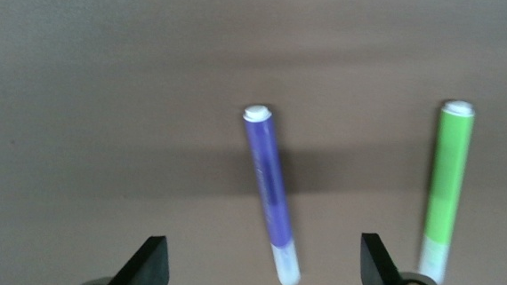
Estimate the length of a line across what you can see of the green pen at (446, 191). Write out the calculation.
Actual span ~ 1.7 cm
Edge pixels: (432, 189), (459, 194)
Span in pixels = sqrt((459 - 432)**2 + (194 - 189)**2) = 27 px
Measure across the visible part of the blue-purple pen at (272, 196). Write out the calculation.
Actual span ~ 1.5 cm
Edge pixels: (261, 199), (284, 194)
Span in pixels = sqrt((284 - 261)**2 + (199 - 194)**2) = 24 px
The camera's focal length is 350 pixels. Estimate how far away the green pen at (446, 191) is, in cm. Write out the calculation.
Depth = focal length * actual span / span in pixels = 350 * 1.7 / 27 = 22.0 cm
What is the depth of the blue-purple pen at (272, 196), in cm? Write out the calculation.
Depth = focal length * actual span / span in pixels = 350 * 1.5 / 24 = 21.9 cm
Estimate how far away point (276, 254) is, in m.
0.239
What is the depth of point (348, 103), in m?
0.206
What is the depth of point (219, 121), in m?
0.210
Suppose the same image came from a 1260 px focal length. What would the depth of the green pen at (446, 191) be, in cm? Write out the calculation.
Depth = focal length * actual span / span in pixels = 1260 * 1.7 / 27 = 79.3 cm
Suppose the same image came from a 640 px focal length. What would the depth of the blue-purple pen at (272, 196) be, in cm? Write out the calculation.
Depth = focal length * actual span / span in pixels = 640 * 1.5 / 24 = 40.0 cm
